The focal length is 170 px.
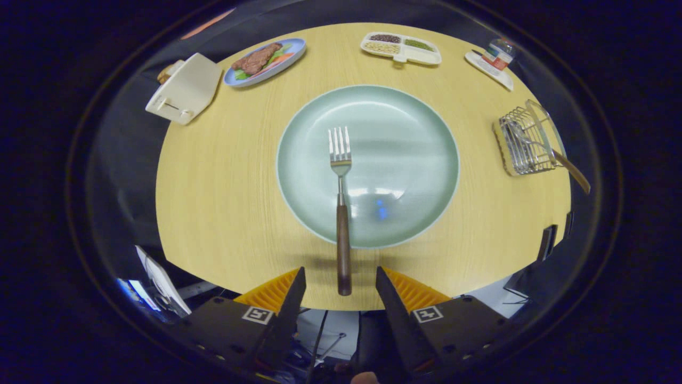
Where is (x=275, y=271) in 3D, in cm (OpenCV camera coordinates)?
(-9.9, 12.3, 20.4)

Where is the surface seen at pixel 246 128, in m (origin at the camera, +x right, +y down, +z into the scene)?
(-0.161, -0.123, 0.225)

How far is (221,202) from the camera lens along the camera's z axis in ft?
0.733

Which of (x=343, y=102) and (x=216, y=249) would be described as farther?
(x=216, y=249)

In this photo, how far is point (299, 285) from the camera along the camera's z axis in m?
0.120

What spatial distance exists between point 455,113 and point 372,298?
32.1 centimetres

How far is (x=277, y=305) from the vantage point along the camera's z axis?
78 mm

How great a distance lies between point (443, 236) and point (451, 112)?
0.198m

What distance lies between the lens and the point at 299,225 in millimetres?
203

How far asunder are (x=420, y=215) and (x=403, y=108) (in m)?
0.152

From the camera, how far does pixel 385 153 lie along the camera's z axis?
0.622 feet

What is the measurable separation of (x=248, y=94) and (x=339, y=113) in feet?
0.704

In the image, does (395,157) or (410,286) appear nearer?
(410,286)

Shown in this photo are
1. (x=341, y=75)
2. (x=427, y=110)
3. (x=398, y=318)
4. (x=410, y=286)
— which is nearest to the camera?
(x=398, y=318)

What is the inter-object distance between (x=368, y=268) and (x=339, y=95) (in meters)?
0.249

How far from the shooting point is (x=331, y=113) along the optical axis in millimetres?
196

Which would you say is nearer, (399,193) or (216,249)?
(399,193)

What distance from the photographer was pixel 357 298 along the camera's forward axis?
188 mm

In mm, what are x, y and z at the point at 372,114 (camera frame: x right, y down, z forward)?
(34, -115, 192)

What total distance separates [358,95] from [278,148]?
0.414ft

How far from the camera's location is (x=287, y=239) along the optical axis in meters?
0.204

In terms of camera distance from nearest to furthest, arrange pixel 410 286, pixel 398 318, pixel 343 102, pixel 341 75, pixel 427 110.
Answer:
1. pixel 398 318
2. pixel 410 286
3. pixel 427 110
4. pixel 343 102
5. pixel 341 75

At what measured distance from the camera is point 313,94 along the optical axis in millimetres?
214
